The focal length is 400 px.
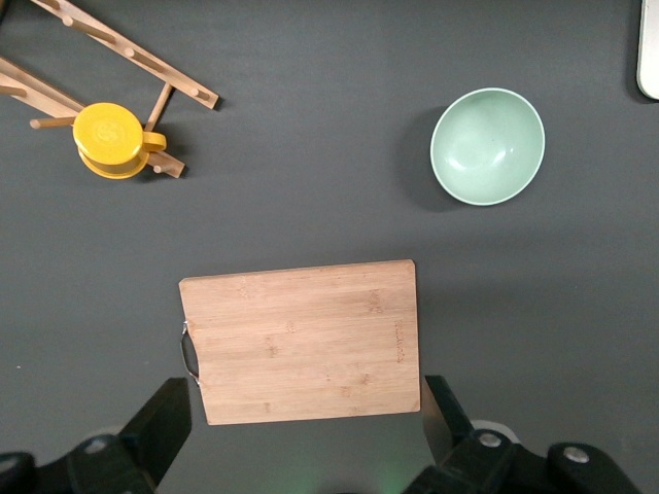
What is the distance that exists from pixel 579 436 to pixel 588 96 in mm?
514

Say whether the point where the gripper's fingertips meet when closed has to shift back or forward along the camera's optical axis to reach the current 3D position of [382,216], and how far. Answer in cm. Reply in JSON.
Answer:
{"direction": "forward", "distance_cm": 38.3}

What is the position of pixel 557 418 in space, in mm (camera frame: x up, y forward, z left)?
(-263, 623, -354)

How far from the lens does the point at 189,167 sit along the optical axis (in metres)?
0.53

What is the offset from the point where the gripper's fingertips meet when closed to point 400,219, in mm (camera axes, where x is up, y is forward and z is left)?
(105, 383, -103)

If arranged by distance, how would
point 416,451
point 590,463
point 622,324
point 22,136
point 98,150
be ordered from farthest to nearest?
1. point 416,451
2. point 622,324
3. point 22,136
4. point 98,150
5. point 590,463

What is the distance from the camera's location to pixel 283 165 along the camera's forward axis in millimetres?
532

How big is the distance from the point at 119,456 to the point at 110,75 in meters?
0.54

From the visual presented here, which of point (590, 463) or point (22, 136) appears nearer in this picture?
point (590, 463)

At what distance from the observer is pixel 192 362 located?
1.986 feet

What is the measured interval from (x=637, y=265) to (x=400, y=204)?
0.35 meters

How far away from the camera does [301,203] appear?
544 millimetres

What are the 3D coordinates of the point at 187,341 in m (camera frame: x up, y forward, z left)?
(-0.135, 0.597, 0.217)

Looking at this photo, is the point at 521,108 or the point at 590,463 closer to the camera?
the point at 590,463

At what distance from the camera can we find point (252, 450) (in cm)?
64.5

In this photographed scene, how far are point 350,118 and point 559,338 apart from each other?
0.44 m

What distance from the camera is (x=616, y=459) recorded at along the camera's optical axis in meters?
0.64

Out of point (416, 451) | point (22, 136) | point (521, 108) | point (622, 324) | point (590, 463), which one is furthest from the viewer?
point (416, 451)

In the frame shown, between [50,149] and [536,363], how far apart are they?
75.6 cm

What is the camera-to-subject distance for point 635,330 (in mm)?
584

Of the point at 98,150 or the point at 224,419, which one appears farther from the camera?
the point at 224,419

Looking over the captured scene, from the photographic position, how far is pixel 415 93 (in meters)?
0.51

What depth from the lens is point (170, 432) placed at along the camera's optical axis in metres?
0.13

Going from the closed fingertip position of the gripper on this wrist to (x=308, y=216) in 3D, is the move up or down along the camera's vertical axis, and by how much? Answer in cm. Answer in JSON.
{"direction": "up", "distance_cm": 11.0}

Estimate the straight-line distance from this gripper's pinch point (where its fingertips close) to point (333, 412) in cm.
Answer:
48.2

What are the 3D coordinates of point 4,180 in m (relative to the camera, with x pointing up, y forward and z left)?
(0.097, 0.542, 0.449)

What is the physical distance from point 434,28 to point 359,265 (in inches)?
12.34
